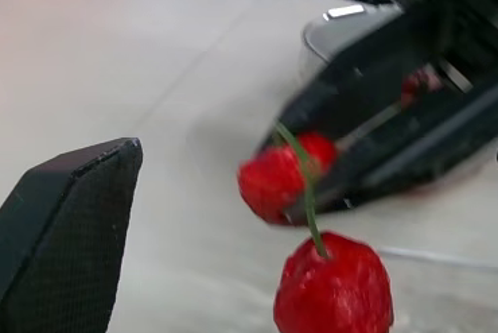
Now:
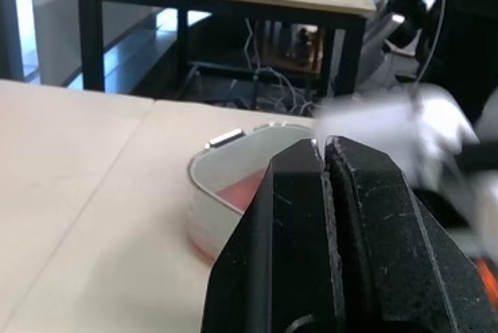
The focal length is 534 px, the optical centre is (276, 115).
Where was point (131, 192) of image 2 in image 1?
[240, 59]
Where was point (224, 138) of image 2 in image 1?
[344, 12]
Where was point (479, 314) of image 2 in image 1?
on the gripper
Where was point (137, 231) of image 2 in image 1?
[243, 95]
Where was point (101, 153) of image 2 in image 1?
[214, 21]
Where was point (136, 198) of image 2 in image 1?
[244, 66]
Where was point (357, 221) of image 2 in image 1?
on the gripper
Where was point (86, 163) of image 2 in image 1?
[198, 28]
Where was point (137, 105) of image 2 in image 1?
out of view
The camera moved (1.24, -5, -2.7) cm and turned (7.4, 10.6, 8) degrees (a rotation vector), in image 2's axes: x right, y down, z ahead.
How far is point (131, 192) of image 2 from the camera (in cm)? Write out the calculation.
Same point in image 1: (240, 59)
Lens distortion: small
Without the rotation = (240, 59) rotated by (-7.4, -10.6, -8) degrees = (136, 140)
Parallax in y = 140 − 192 = -52 px
Pixels from centre = 140 − 115 = 25 px
Depth = (focal length × move down − pixels from centre × move ahead) / parallax = (534 × (-5) − 25 × (-2.7)) / (-52) = (-2670 − (-67.5)) / (-52) = -2602.5 / (-52) = 50.0 cm
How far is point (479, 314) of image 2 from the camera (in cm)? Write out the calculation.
Same point in image 1: it moves with the camera, so can't triangulate
Estimated depth ≈ 5.9 cm
